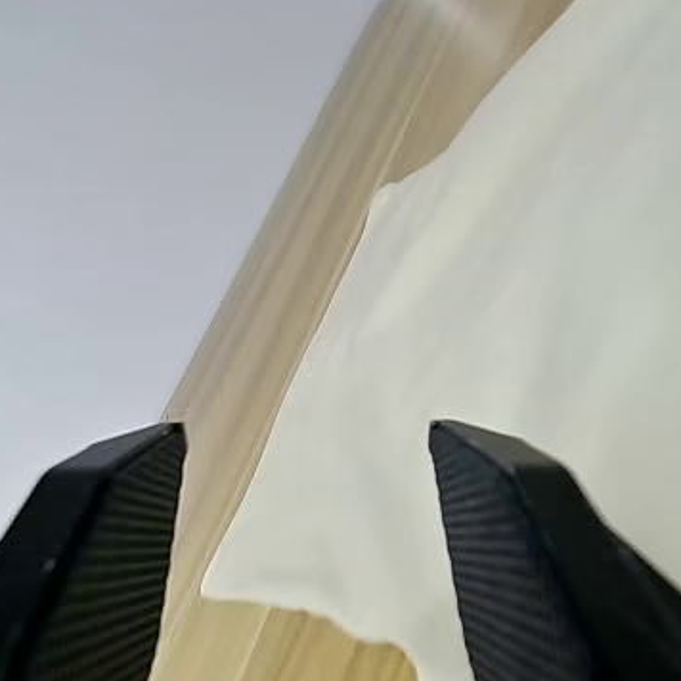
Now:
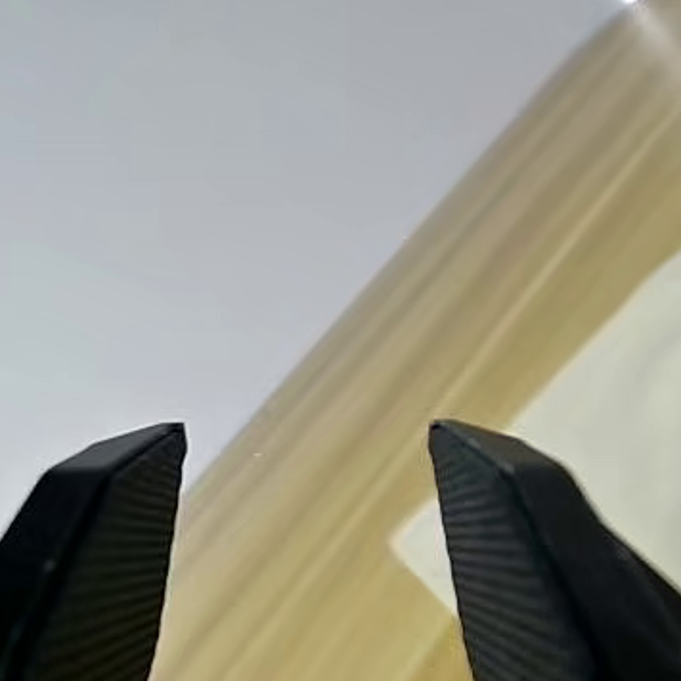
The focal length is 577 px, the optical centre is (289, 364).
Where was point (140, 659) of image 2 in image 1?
on the gripper
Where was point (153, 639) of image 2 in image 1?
on the gripper
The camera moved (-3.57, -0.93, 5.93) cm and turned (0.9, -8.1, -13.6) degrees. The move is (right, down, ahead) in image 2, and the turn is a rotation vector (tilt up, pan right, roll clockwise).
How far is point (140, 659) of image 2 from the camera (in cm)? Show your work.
In image 1: it moves with the camera, so can't triangulate
Depth by eye: about 7.7 cm
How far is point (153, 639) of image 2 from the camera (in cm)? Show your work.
In image 1: it moves with the camera, so can't triangulate
Depth by eye: about 8.2 cm
